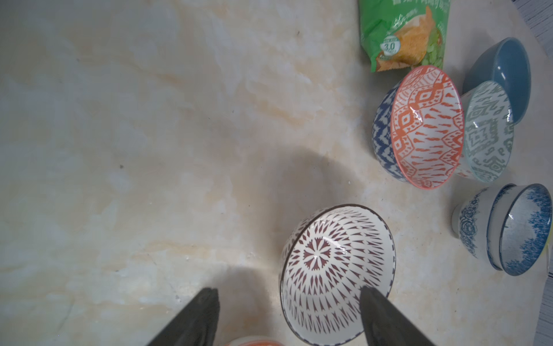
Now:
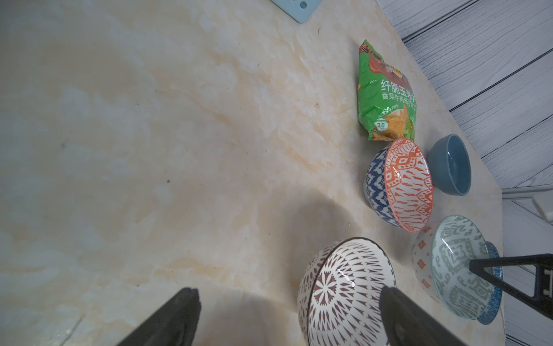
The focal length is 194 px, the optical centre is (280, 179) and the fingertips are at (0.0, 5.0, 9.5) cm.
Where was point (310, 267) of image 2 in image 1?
[288, 241]
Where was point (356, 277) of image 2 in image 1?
[352, 241]
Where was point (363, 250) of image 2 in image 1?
[355, 215]
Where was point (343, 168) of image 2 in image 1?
[340, 115]
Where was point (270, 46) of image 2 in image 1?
out of view
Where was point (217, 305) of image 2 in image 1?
[201, 280]
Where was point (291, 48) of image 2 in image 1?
out of view
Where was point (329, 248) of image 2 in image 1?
[307, 221]
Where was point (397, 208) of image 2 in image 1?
[415, 158]
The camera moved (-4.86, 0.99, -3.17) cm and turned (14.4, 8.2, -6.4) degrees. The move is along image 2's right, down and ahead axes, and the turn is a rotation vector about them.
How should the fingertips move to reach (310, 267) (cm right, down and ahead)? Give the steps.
Same point in image 1: (288, 241)
Lens distortion: small
With the camera's turn undone = (288, 241) rotated by (-14.4, -8.2, 6.4) degrees = (248, 300)
Shift in x = 248 - 310 = -62 px
Pixels from centre = 248 - 280 = -32 px
Depth = (focal length * move right - pixels from centre * move ahead) / shift = (194 * (-4.86) - (-32) * (-3.17)) / (-62) = (-942.84 - 101.44) / (-62) = -1044.28 / (-62) = 16.8 cm
Right of the camera ≈ 2.6 cm
Down from the camera ≈ 7.1 cm
From the fingertips = (right, down, depth) - fingertips = (2.6, 7.1, 16.8) - (0.0, 5.0, 9.5) = (2.6, 2.1, 7.3) cm
Between the fingers? no
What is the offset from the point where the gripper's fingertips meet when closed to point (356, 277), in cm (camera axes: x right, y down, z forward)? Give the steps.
Same point in image 1: (352, 241)
Lens distortion: small
With the camera's turn undone = (352, 241) rotated by (-14.4, -8.2, 6.4) degrees = (318, 304)
Shift in x = 318 - 356 = -38 px
Pixels from centre = 318 - 280 = 38 px
Depth = (focal length * move right - pixels from centre * move ahead) / shift = (194 * (-4.86) - 38 * (-3.17)) / (-38) = (-942.84 - (-120.46)) / (-38) = -822.38 / (-38) = 21.6 cm
Right of the camera ≈ 8.4 cm
Down from the camera ≈ 10.3 cm
From the fingertips = (right, down, depth) - fingertips = (8.4, 10.3, 21.6) - (0.0, 5.0, 9.5) = (8.4, 5.3, 12.1) cm
Between the fingers? no
